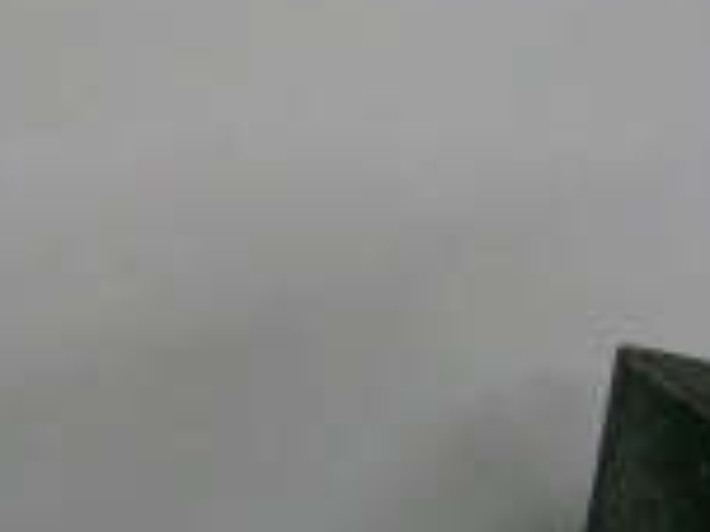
I need the actual distance from the surface at x=402, y=266 to the surface at x=406, y=134, not the on-screen one. -> 0.021 m
Determine whether the surface at x=402, y=266 is located at a distance greater than 0.3 m from the camera. Answer yes or no. -> no
Compute the depth of the surface at x=129, y=214 in camera coordinates. -> 0.126 m
